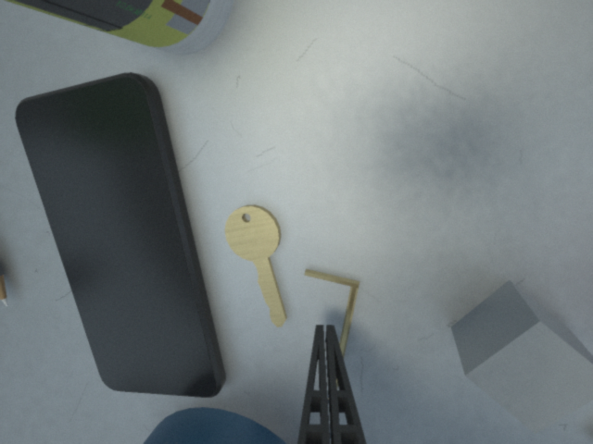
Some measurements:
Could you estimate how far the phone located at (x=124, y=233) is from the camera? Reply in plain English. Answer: Its depth is about 6.1 inches.
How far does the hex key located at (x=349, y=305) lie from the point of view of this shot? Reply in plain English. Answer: Looks like 5.6 inches.
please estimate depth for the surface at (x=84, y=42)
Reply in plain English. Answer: Looks like 5.7 inches.
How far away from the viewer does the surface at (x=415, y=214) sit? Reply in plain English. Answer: About 5.1 inches.
